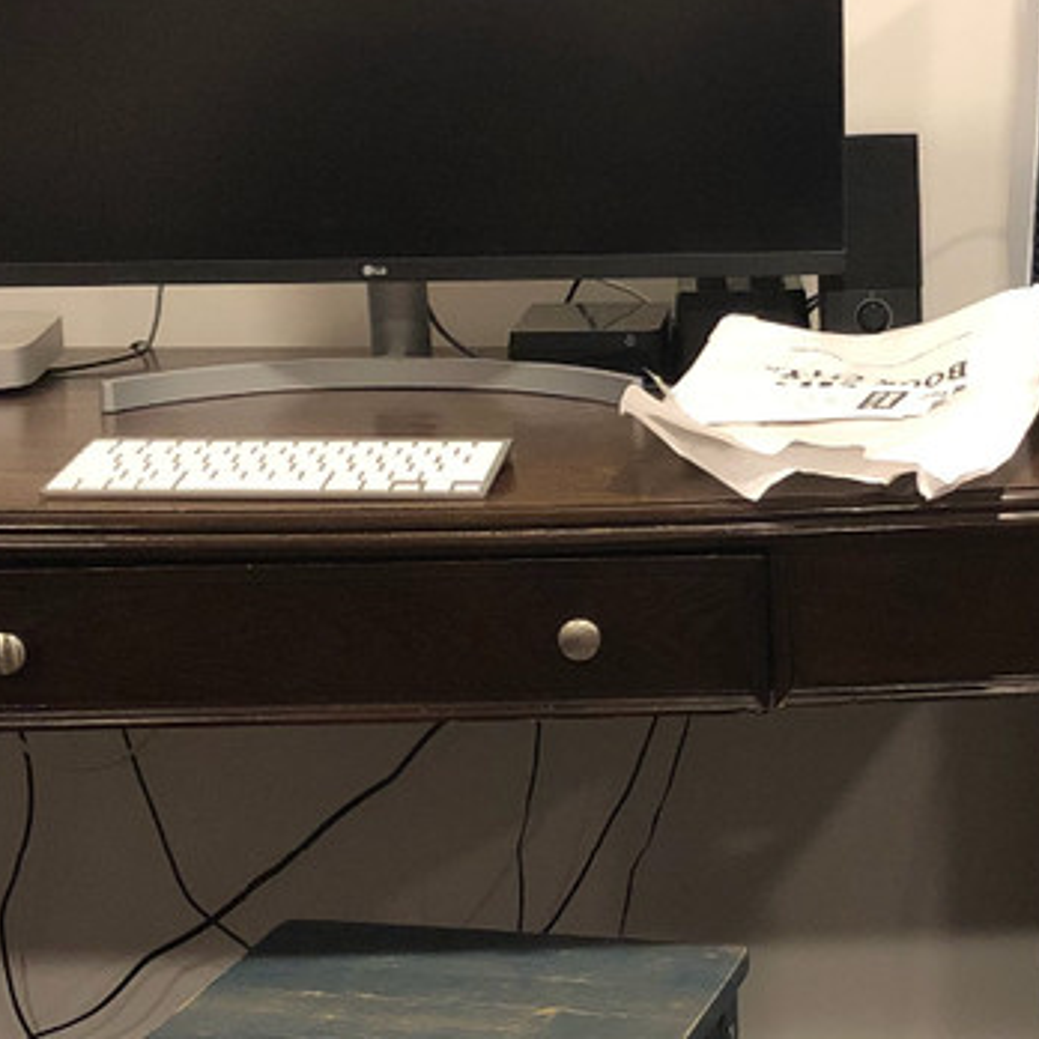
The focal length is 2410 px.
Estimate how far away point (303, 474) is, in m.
1.52
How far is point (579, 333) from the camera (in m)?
1.82
